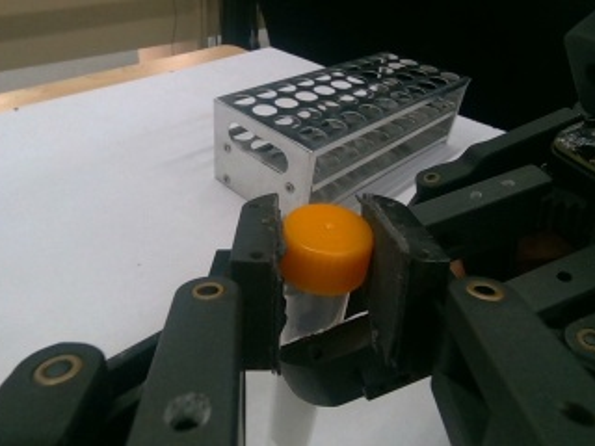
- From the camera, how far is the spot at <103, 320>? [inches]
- 9.1 in
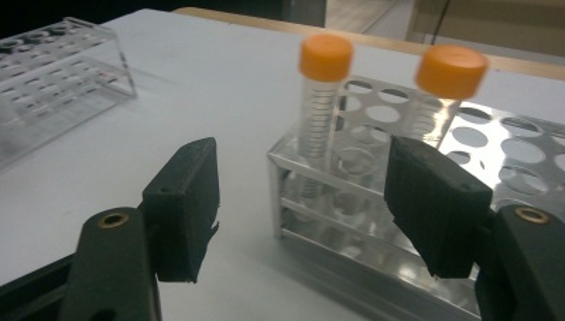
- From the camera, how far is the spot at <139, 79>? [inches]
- 14.7 in
